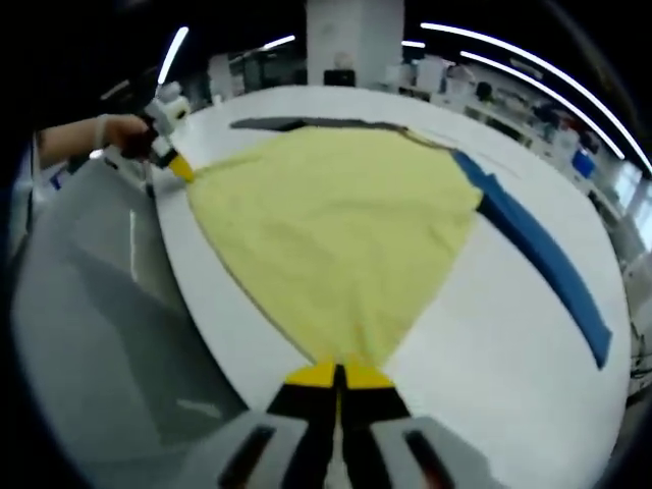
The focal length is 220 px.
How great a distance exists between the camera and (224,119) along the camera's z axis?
0.556m

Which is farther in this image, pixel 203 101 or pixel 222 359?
pixel 203 101

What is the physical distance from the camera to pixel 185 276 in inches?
6.22

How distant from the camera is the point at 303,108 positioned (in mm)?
545

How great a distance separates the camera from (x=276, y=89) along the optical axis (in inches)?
46.90

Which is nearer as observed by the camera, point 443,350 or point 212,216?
point 443,350

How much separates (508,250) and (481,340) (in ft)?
0.402

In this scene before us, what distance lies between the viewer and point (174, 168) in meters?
0.245

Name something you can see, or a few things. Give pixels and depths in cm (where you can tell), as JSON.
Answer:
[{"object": "blue strip", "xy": [540, 255]}, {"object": "yellow garment", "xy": [336, 234], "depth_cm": 18.4}]

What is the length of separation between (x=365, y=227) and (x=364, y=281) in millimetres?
57

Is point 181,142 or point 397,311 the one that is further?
point 181,142

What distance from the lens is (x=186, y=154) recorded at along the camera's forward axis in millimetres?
363

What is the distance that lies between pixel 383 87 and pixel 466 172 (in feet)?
9.319

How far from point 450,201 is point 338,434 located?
245 millimetres

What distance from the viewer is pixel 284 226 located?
0.191 metres

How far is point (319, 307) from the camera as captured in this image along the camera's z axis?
5.60 inches

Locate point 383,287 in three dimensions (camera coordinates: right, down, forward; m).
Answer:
(0.034, 0.019, 0.151)

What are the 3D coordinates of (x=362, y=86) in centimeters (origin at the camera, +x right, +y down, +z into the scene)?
(34.0, -228.0, 205.9)
